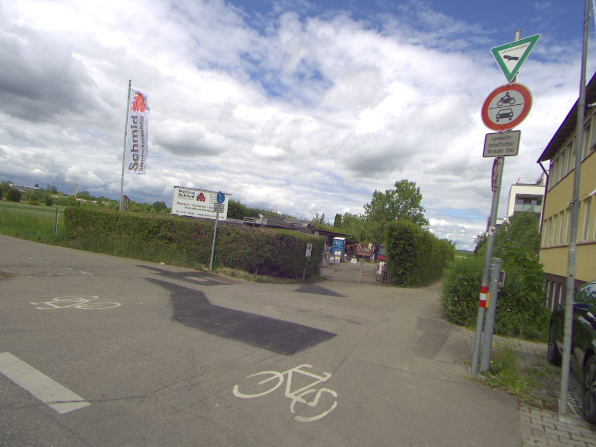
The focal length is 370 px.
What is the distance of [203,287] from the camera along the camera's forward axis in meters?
9.64

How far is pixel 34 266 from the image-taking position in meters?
9.51

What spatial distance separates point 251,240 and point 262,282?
155cm

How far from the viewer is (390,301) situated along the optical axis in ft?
39.9

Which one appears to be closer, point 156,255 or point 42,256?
point 42,256

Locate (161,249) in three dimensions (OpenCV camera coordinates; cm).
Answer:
(-548, 102, 1451)

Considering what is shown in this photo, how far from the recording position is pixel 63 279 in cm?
804

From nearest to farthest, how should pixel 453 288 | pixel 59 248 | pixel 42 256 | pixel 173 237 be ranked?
pixel 453 288, pixel 42 256, pixel 173 237, pixel 59 248

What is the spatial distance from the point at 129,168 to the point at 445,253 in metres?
28.5

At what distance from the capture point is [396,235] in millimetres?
20520

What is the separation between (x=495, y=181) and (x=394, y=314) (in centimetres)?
540

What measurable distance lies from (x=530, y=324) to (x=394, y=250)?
12.0 metres

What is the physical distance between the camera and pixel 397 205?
55.8 metres

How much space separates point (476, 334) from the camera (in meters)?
8.21

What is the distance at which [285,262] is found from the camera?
14.9 meters

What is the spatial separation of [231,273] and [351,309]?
544cm

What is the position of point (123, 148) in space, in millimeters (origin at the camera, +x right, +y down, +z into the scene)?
(-8581, -3560, 17838)

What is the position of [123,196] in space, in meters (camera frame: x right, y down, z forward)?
(-10.64, -1.59, 22.01)

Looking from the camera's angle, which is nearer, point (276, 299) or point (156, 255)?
point (276, 299)

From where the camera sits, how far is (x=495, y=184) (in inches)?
185

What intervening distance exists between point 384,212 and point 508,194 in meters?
20.4

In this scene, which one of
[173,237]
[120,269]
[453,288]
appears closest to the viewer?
[453,288]

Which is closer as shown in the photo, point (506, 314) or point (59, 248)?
point (506, 314)
